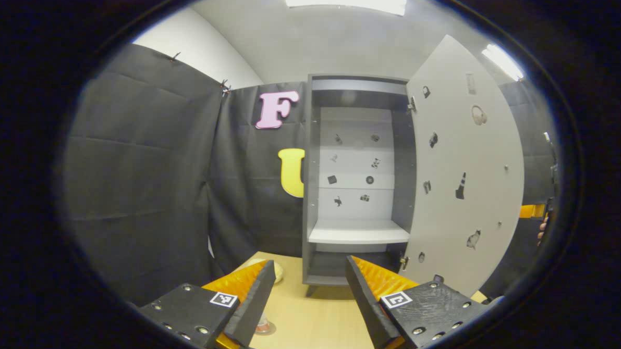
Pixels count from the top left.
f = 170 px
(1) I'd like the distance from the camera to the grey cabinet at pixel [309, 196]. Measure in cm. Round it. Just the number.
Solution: 52
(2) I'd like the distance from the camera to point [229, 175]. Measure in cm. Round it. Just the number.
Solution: 101
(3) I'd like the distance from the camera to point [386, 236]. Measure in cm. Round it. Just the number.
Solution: 50
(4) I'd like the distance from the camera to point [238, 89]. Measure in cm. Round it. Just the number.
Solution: 115
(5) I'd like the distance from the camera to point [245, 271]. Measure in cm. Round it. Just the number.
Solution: 11
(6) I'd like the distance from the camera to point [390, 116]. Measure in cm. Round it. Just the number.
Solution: 76
